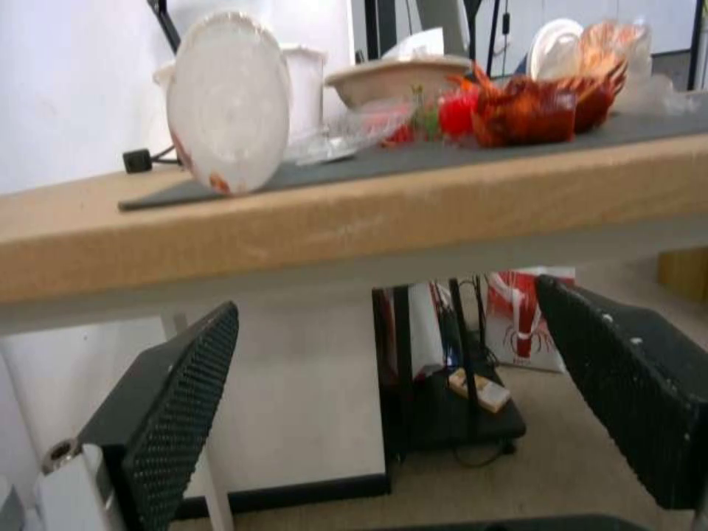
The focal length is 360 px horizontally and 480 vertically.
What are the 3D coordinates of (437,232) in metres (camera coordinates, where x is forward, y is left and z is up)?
(0.153, -0.034, 0.013)

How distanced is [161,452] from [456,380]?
1.22m

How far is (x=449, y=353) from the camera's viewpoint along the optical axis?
135.4 centimetres

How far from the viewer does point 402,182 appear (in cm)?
15.1

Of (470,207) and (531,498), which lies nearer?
(470,207)

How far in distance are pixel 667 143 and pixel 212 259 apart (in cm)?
20.1

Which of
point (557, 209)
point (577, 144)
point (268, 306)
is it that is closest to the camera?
point (557, 209)

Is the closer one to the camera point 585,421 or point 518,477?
point 518,477

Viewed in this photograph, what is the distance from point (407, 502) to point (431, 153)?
90.9 cm

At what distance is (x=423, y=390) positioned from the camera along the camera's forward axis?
3.985 ft

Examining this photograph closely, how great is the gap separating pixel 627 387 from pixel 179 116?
175 mm

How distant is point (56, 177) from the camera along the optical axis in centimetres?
77.9

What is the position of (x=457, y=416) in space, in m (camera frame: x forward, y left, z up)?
(1.100, -0.305, -0.331)

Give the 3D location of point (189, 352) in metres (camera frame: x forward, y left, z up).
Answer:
(0.094, 0.044, -0.016)

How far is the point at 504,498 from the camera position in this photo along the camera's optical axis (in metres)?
0.95

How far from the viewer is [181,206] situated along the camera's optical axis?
6.92 inches

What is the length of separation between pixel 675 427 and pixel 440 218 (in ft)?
0.32

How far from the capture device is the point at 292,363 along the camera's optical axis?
902 millimetres

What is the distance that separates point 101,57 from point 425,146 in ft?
2.61

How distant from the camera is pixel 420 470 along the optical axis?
1.05 meters

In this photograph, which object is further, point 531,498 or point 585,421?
point 585,421

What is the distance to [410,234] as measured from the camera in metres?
0.15

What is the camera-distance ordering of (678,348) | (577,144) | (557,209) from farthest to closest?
(577,144), (557,209), (678,348)
